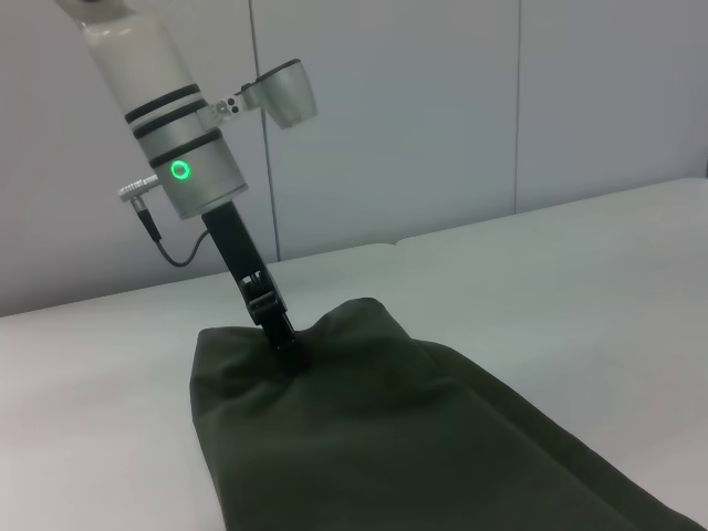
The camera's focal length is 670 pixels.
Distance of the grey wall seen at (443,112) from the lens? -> 94.1 cm
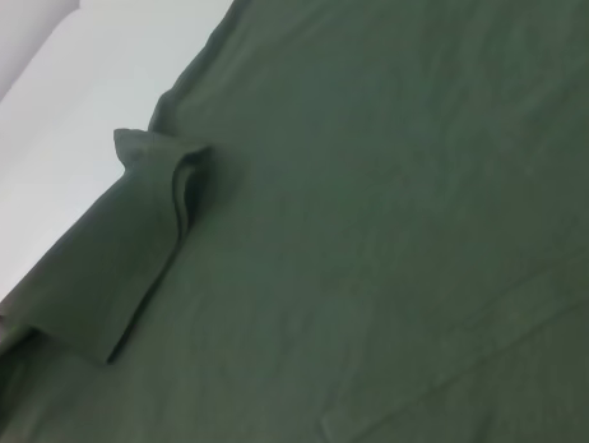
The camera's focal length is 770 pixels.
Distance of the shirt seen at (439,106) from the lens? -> 40.3 cm
